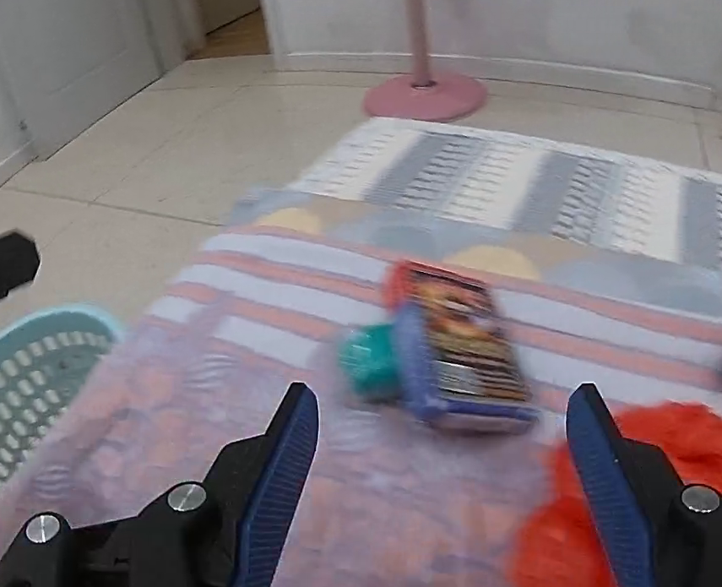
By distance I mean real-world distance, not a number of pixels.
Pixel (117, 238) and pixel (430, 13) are 3.8 feet apart.
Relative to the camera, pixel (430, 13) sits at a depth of 4.9 feet.
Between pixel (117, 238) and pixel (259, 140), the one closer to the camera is pixel (117, 238).
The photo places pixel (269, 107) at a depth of 5.4 feet.
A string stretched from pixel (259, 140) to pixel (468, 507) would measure 4.6 feet.
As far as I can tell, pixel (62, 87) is 5.8 feet from the camera.
